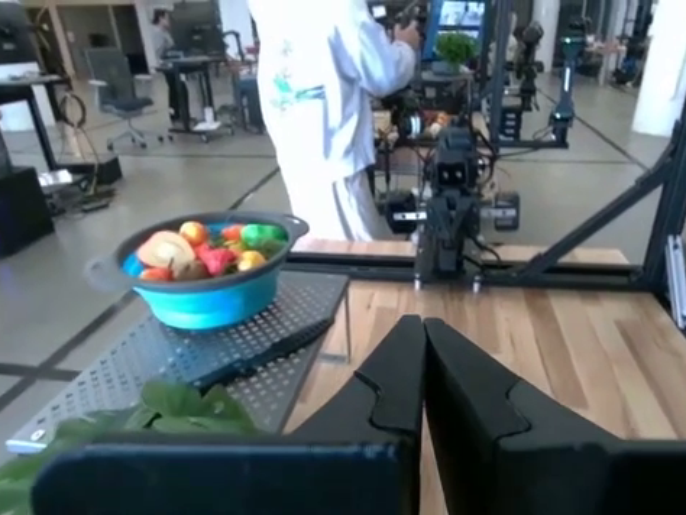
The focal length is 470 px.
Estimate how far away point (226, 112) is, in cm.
558.7
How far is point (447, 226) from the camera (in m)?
0.771
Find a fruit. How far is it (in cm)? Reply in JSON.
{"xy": [167, 252], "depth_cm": 51.5}
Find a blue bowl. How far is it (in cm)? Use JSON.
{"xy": [212, 303], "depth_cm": 47.9}
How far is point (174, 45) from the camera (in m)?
4.883
